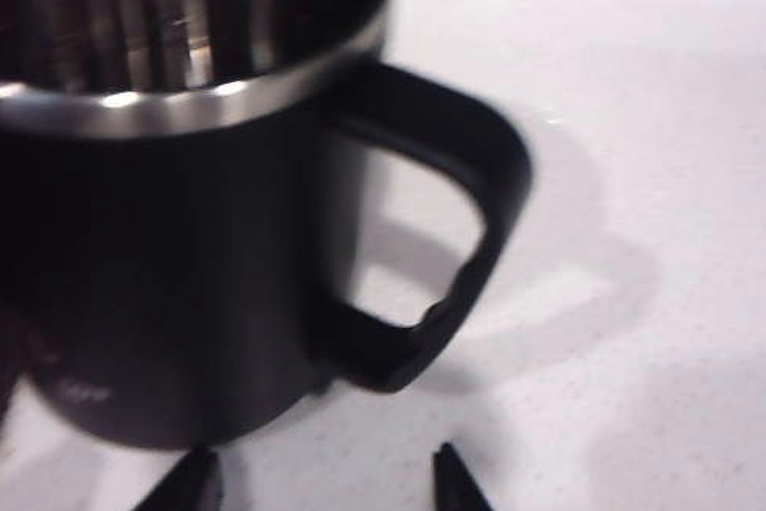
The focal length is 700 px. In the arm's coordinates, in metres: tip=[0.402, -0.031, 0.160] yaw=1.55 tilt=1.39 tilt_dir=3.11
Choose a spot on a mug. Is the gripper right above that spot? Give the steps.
Mug: at (148, 95)
Going straight down, the gripper lands: below the picture
Offset right in the picture ~ -0.029 m
Offset up in the picture ~ 0.028 m
Picture right, in the arm's axes = (cos(yaw), sin(yaw)) = (cos(1.55), sin(1.55)) = (0.021, 1.000)
Picture up, in the arm's axes = (-sin(yaw), cos(yaw)) = (-1.000, 0.021)
Move = offset right * picture right + offset up * picture up = -0.029 * (0.021, 1.000) + 0.028 * (-1.000, 0.021) = (-0.029, -0.028) m
Target = tip + move = (0.402, -0.031) + (-0.029, -0.028) = (0.373, -0.059) m
Distance to move = sqrt((-0.029)**2 + (-0.028)**2) = 0.040 m
Lined up (within 0.02 m)? 0.040 >= 0.02, so no
